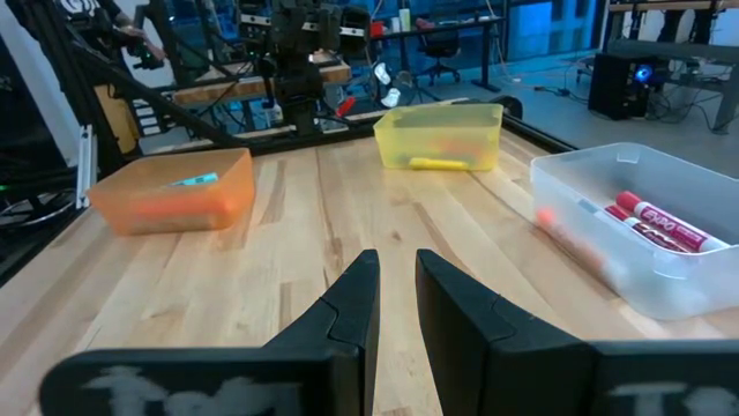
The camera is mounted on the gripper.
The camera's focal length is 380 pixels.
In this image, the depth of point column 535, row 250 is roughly 36.6 cm.
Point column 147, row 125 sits 175.2 cm from the camera.
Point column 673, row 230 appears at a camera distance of 34.2 cm.
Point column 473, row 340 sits 6.7 cm from the camera.
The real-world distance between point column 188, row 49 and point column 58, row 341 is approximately 178.6 cm.
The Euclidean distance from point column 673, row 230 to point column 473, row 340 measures 38.1 cm.
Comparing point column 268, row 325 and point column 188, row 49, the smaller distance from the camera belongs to point column 268, row 325.
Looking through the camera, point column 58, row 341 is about 32.9 cm away.
